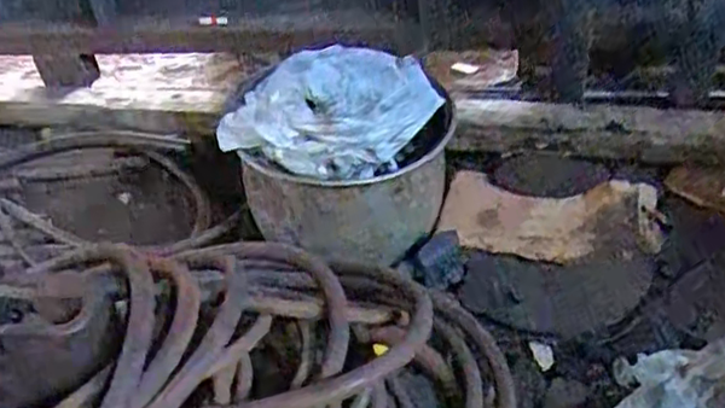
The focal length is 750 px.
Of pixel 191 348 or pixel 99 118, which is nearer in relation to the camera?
pixel 191 348

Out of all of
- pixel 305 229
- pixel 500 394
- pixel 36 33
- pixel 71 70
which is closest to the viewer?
pixel 500 394

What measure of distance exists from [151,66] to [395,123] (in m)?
0.55

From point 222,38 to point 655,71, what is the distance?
56.5cm

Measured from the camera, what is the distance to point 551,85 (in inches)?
38.09

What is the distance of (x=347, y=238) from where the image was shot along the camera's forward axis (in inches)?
28.59

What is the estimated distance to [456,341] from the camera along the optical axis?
0.64 meters

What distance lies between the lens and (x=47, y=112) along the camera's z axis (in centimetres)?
103.8

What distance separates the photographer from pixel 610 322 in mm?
701

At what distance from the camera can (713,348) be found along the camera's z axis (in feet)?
2.14

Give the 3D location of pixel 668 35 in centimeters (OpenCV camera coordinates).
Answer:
(36.3, -20.0, 89.3)

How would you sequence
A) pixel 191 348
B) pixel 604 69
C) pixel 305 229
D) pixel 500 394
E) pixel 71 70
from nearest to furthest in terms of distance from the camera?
pixel 191 348, pixel 500 394, pixel 305 229, pixel 604 69, pixel 71 70

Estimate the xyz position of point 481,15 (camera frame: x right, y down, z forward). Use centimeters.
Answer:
(15.6, -24.7, 98.5)

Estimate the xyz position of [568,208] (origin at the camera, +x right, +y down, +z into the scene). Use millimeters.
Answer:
(227, 5, 828)

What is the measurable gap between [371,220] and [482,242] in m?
0.14

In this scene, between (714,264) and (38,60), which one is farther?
(38,60)

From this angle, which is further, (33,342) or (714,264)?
(714,264)

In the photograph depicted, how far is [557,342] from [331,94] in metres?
0.32

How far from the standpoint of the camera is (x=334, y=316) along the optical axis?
575mm

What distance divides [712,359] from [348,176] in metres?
0.35

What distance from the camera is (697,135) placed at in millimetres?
857

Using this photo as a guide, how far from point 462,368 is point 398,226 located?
16.2 cm

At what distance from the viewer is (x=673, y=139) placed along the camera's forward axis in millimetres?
849
